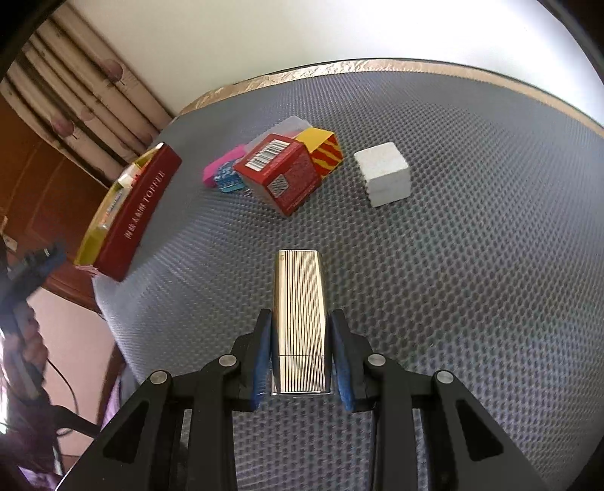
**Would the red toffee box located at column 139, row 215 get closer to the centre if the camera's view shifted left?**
Yes.

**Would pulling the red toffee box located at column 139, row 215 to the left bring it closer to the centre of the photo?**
No.

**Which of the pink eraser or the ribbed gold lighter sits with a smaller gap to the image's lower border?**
The ribbed gold lighter.

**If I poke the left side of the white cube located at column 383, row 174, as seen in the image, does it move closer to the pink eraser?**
No.

